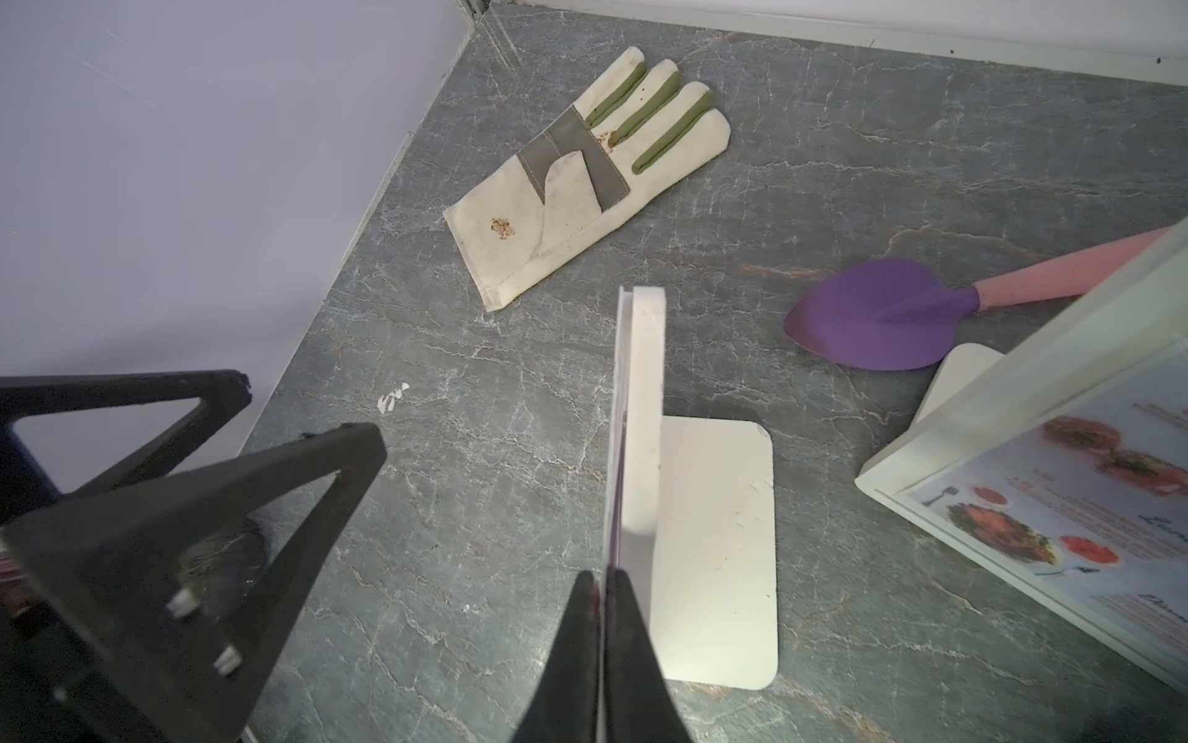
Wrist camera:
<question>If a plate must go to the left of both the pale work glove and the DIM SUM INN menu in the image, which one must it go beside, the DIM SUM INN menu or the pale work glove?</question>
<answer>the pale work glove</answer>
<question>After rotating the image a quarter turn to the right, would the pink handle sit above or below the pale work glove?</question>
<answer>below</answer>
<question>Would the pink handle need a longer hook than the DIM SUM INN menu to pull it in to the camera?</question>
<answer>yes</answer>
<question>If the pink handle and the DIM SUM INN menu were towed in a line straight toward the camera, would the pink handle be in front?</question>
<answer>no</answer>
<question>If an object sitting exactly at the photo's centre swapped places with the DIM SUM INN menu, which way would that object move, right or left?</question>
<answer>right</answer>
